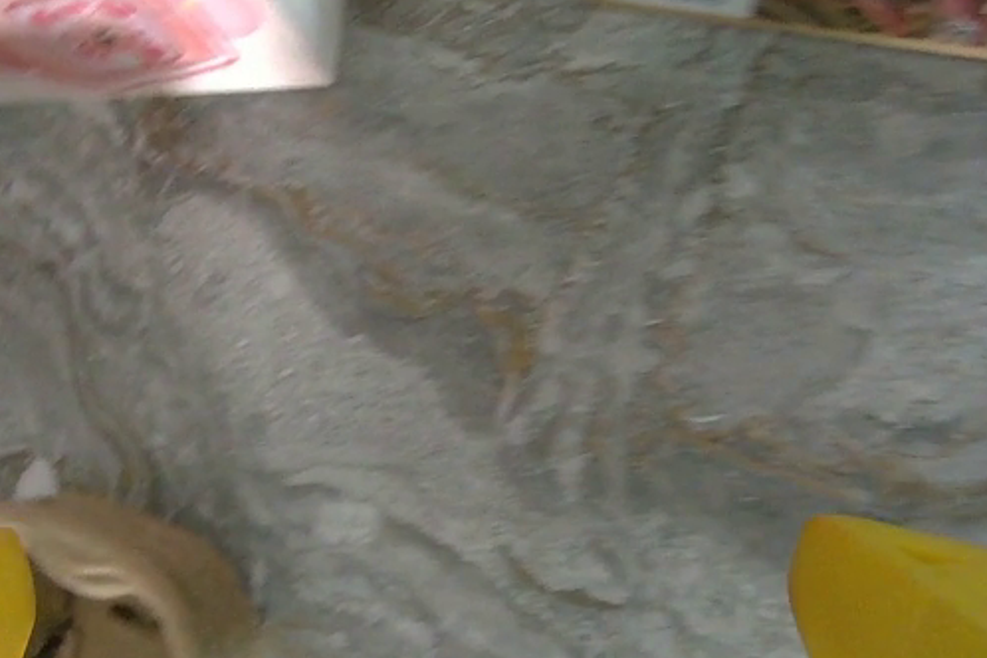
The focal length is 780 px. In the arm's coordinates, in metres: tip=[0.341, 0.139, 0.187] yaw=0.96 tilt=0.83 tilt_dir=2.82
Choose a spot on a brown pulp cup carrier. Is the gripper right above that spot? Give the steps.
Brown pulp cup carrier: pixel (143, 655)
Spot straight below the gripper: (572, 546)
Gap right in the image ≈ -0.132 m
Gap up in the image ≈ -0.031 m
Image right, in the arm's axes = (cos(yaw), sin(yaw)) = (cos(0.96), sin(0.96)) = (0.574, 0.819)
Image up, in the arm's axes = (-sin(yaw), cos(yaw)) = (-0.819, 0.574)
Move = gap right × image right + gap up × image up = -0.132 × (0.574, 0.819) + (-0.031) × (-0.819, 0.574) = (-0.050, -0.126) m
Target = tip + move = (0.341, 0.139) + (-0.050, -0.126) = (0.291, 0.013) m
Distance to move = √((-0.050)² + (-0.126)²) = 0.136 m
Lined up (within 0.02 m)? 0.136 ≥ 0.02, so no
